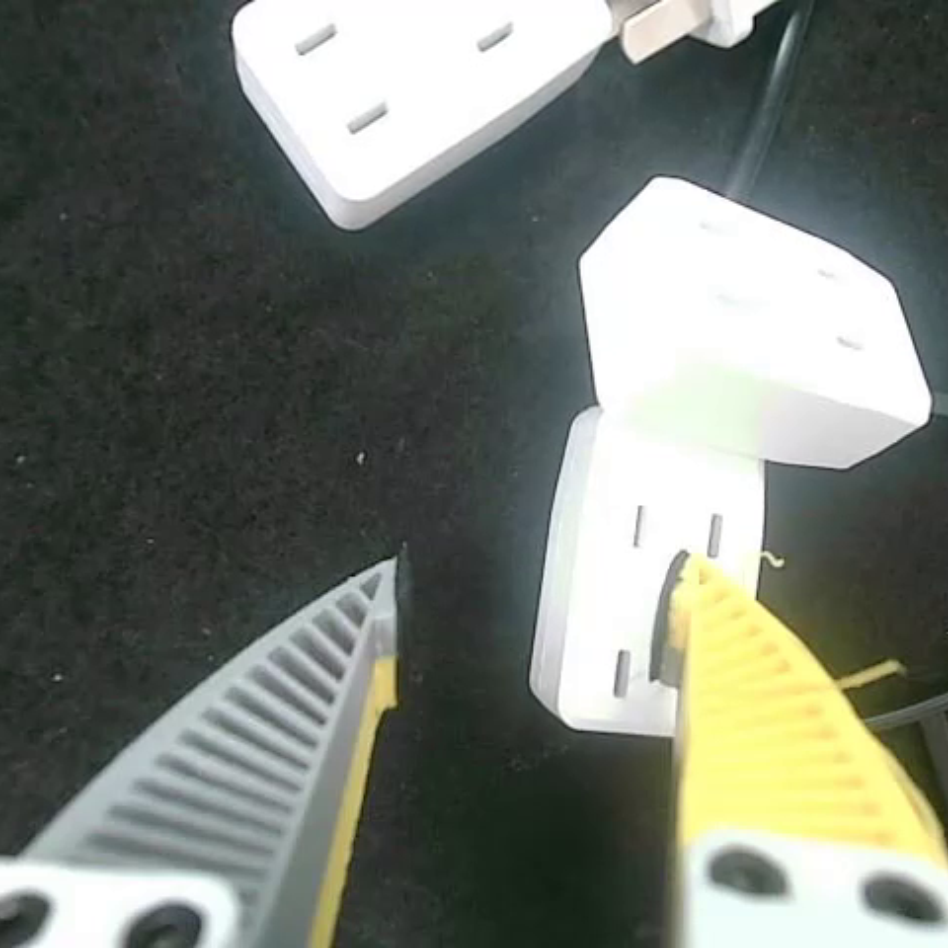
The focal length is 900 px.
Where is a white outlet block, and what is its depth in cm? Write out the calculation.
Pixel: (638, 502)
Endpoints: (618, 731), (675, 444)
Apparent span = √((675 − 618)² + (731 − 444)²) = 293 px
Physical span ≈ 4.3 cm
Depth = focal length × physical span / apparent span = 900 × 4.3 / 293 = 13.2 cm
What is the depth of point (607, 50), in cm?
15.8
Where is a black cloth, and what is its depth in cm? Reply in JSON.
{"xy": [182, 399], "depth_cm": 14.4}
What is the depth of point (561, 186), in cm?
15.6
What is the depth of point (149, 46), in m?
0.145
